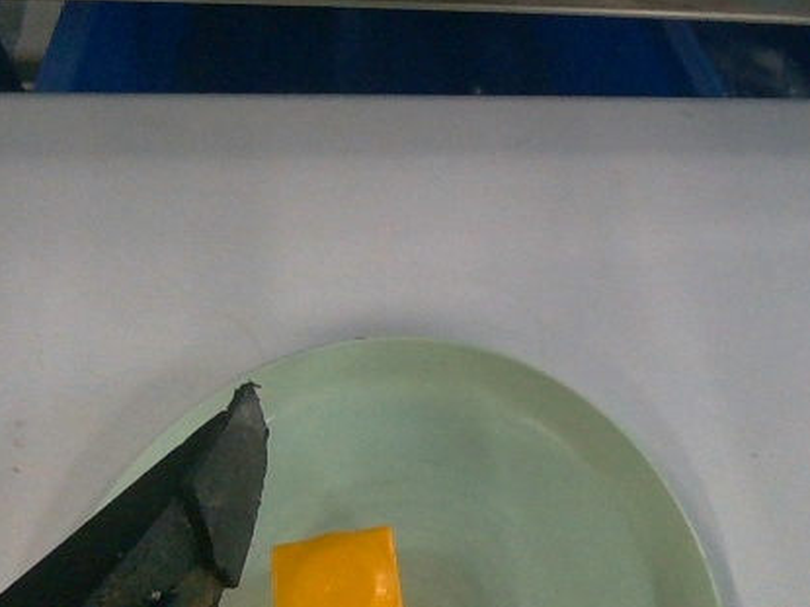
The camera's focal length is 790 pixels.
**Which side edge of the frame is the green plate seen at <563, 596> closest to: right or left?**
Right

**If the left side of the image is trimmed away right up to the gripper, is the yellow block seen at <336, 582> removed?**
Yes

